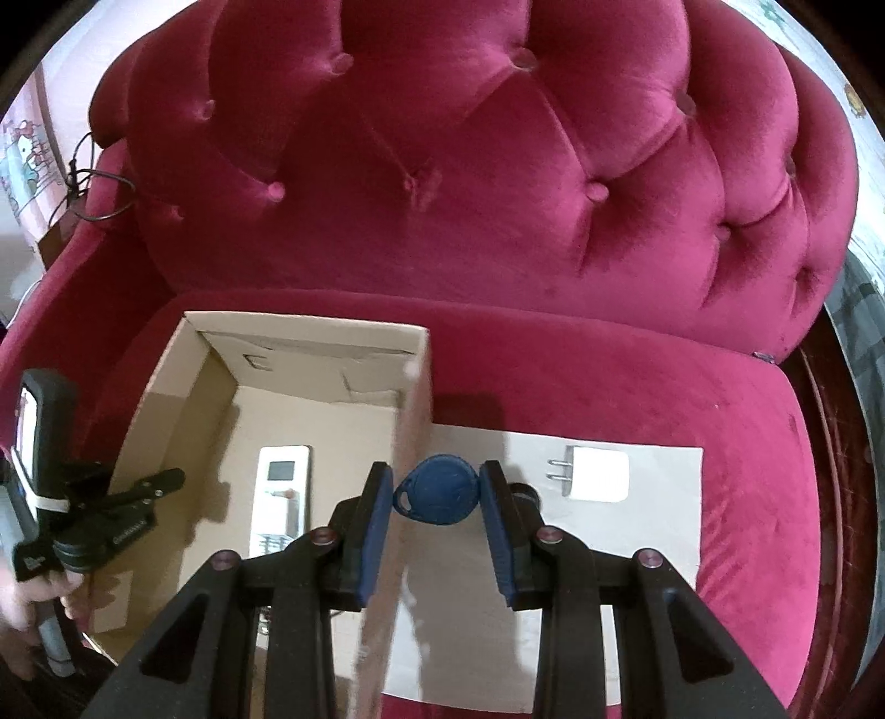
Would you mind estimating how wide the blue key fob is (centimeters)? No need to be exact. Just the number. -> 3
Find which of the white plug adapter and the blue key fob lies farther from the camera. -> white plug adapter
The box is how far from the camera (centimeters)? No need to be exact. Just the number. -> 21
